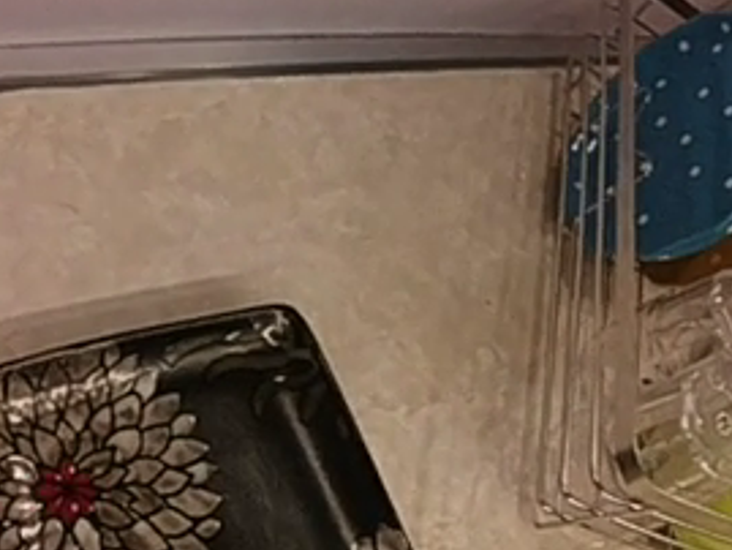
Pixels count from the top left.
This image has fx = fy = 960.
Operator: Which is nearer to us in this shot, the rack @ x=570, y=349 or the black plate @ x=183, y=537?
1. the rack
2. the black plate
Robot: 2
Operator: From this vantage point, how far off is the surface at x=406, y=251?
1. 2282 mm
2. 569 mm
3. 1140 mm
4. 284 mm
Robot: 2
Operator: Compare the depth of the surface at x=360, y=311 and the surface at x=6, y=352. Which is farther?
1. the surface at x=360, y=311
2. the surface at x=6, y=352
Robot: 1
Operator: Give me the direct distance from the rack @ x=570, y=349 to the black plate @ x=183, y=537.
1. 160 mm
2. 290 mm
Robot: 2
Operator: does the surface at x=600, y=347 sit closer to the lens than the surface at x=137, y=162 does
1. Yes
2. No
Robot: 2
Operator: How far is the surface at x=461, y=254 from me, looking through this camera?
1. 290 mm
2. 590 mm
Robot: 2
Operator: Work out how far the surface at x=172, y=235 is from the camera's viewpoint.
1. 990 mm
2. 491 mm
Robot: 2
